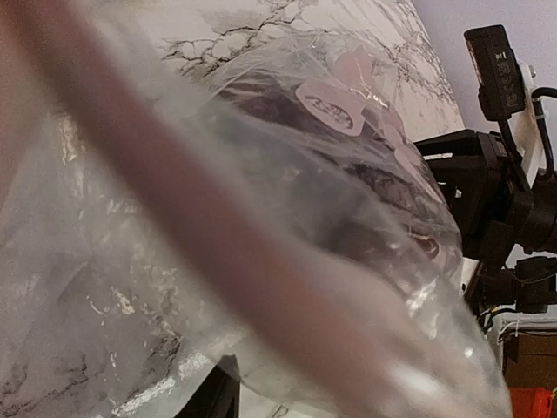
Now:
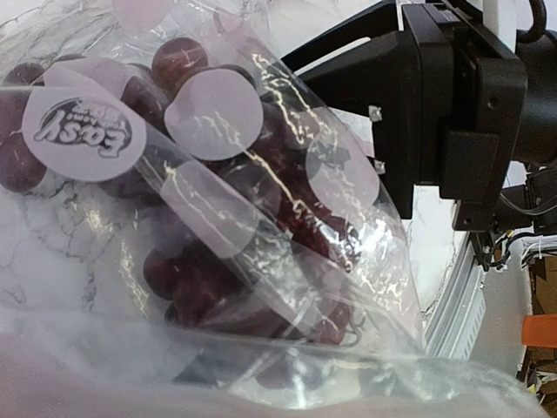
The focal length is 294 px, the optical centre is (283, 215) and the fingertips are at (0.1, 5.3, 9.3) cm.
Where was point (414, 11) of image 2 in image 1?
[484, 141]
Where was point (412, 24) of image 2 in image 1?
[485, 153]
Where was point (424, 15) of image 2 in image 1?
[489, 146]
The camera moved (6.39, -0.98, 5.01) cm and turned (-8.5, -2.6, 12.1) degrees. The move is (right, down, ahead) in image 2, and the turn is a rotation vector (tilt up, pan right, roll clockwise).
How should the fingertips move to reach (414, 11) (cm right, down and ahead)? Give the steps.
Same point in image 1: (484, 141)
Lens distortion: too large to triangulate
Estimated depth ≈ 8.5 cm
Right of the camera ≈ 4.9 cm
Down from the camera ≈ -7.7 cm
Offset = (right, down, depth) - fingertips = (4.9, -7.7, 8.5) - (0.1, 5.3, 9.3) = (4.8, -13.0, -0.8) cm
If I closed now, would that point be between the fingertips? no
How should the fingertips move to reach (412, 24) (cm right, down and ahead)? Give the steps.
Same point in image 1: (485, 153)
Lens distortion: too large to triangulate
Estimated depth ≈ 7.4 cm
Right of the camera ≈ 4.1 cm
Down from the camera ≈ -6.0 cm
Offset = (right, down, depth) - fingertips = (4.1, -6.0, 7.4) - (0.1, 5.3, 9.3) = (4.0, -11.3, -1.9) cm
If I closed now, would that point be between the fingertips? no
